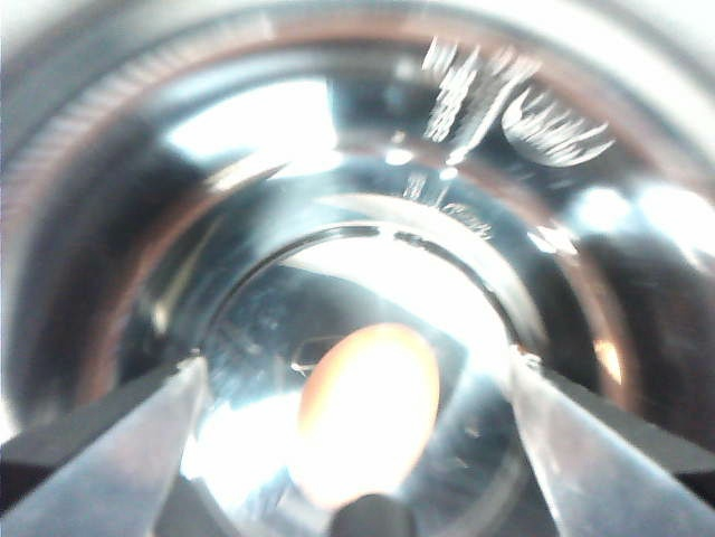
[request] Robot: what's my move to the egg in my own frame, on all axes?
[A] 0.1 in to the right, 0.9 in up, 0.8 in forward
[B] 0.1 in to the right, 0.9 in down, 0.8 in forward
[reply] B
